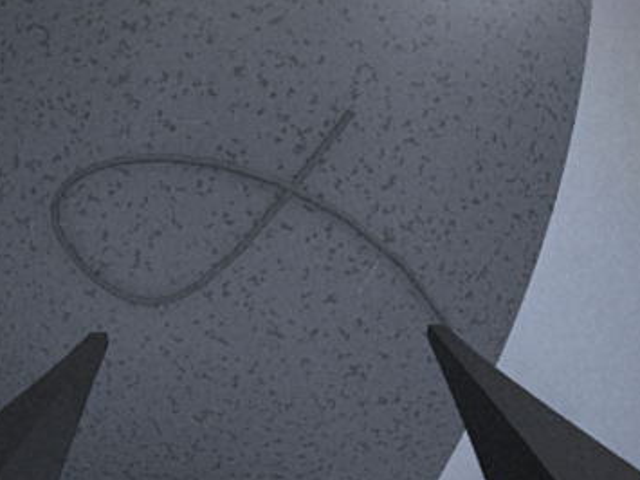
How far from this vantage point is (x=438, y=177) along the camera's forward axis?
211mm

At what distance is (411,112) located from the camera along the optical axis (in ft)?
0.652

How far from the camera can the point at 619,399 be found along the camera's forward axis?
52.00 inches

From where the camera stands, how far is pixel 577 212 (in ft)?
3.376

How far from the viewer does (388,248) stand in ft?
0.710

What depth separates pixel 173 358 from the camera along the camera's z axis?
22.5cm

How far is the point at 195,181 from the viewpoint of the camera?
0.196m

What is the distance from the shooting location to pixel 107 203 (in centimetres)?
19.3

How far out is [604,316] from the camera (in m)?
1.164
